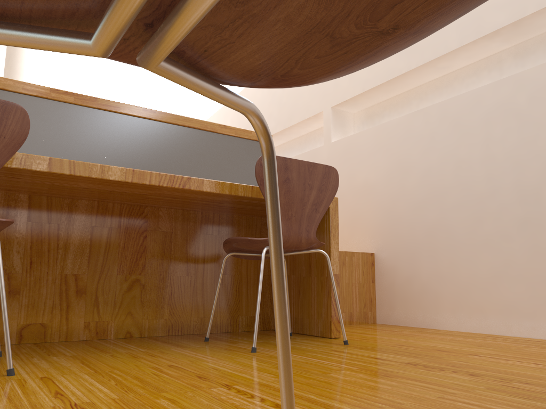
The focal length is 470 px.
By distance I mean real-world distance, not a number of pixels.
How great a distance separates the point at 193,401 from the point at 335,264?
4.01ft

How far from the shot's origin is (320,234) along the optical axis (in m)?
2.10

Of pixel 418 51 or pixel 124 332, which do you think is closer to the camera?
pixel 124 332

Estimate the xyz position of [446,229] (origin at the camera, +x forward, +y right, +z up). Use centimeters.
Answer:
(246, 90, -13)

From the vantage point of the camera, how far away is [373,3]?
9.3 inches

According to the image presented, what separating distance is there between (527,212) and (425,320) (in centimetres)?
78

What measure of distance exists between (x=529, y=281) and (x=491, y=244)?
0.24 metres

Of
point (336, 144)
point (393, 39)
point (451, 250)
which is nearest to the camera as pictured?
point (393, 39)

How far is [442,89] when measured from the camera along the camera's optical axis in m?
2.83

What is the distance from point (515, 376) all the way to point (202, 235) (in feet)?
4.65

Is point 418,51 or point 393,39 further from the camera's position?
point 418,51

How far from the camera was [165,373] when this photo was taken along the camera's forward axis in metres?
1.18

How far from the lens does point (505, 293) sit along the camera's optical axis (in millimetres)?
2158

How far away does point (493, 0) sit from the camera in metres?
2.36

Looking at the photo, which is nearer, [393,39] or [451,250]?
[393,39]

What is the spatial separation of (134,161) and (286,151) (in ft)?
7.19

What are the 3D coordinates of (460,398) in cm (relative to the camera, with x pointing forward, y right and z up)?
(94, 37, -39)

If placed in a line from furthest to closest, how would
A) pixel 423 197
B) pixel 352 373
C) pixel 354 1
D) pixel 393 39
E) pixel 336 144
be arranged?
pixel 336 144
pixel 423 197
pixel 352 373
pixel 393 39
pixel 354 1

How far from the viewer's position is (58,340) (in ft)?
5.94

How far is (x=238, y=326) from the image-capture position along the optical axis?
2.24m

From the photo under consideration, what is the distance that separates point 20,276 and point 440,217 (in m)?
1.98

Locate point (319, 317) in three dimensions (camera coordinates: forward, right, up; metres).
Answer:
(2.06, 0.20, -0.49)

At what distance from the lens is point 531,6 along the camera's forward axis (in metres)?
2.19
